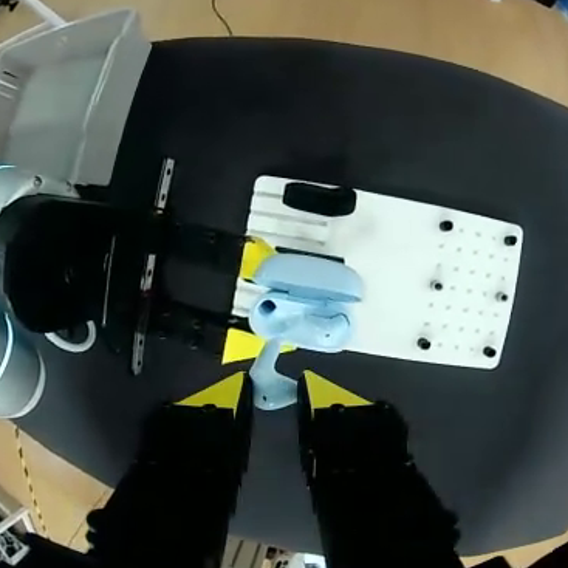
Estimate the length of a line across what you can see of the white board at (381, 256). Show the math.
Actual size ~ 15.4 cm
Edges: (363, 351), (392, 199)
Size in pixels = sqrt((392 - 363)**2 + (351 - 199)**2) = 155 px
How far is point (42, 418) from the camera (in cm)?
39.2
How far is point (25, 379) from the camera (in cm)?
23.2
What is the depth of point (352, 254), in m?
0.315
